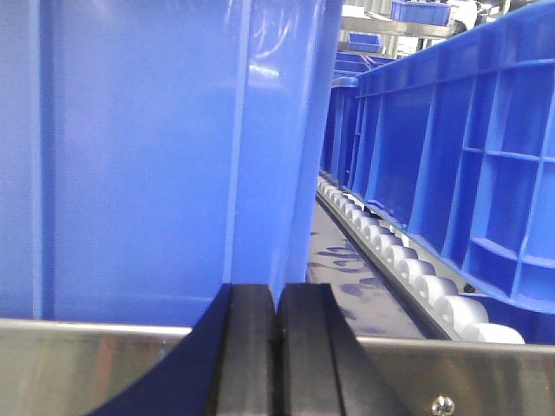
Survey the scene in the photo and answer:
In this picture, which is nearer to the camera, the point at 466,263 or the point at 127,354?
the point at 127,354

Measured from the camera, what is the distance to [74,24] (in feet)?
0.549

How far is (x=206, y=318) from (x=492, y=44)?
0.252m

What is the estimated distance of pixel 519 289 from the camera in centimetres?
23.7

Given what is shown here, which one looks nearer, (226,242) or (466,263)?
(226,242)

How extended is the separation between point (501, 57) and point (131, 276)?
9.33 inches

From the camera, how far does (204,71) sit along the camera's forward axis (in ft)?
0.574

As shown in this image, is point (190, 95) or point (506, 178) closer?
point (190, 95)

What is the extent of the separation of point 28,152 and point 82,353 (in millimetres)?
91

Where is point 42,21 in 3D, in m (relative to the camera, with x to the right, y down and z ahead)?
(-0.085, -0.064, 0.163)

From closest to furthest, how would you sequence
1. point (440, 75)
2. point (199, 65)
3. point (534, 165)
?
point (199, 65) → point (534, 165) → point (440, 75)

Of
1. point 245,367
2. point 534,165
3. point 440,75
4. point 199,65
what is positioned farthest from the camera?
point 440,75

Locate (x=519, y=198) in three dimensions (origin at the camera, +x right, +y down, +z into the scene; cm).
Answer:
(13.7, 0.4, 23.5)

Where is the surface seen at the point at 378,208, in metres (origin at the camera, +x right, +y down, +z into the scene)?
(0.122, 0.019, 0.472)

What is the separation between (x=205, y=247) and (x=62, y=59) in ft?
0.318

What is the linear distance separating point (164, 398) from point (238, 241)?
5.07 inches

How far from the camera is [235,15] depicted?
17.0 centimetres

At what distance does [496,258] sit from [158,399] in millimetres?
236

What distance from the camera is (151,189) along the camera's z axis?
184mm

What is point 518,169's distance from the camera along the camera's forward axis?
23.7 centimetres

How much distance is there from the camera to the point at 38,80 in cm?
16.8

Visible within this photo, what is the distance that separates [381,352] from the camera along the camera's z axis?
0.206 meters

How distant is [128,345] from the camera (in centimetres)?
19.3
